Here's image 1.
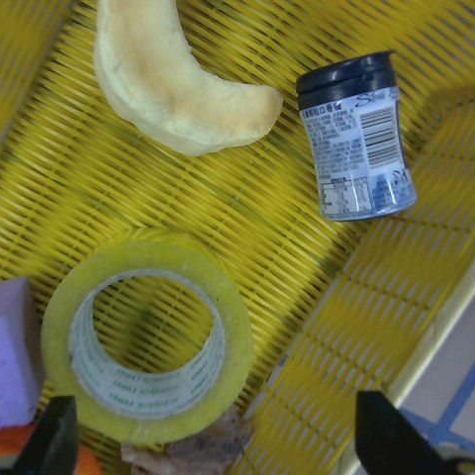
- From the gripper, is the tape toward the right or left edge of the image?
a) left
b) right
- a) left
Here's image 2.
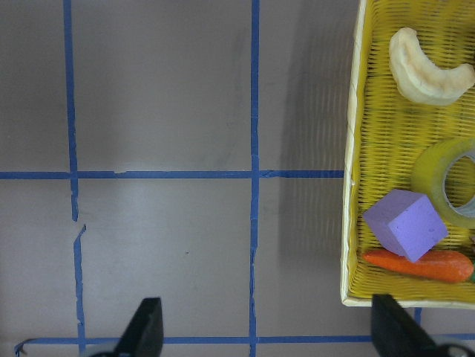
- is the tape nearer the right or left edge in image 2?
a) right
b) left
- a) right
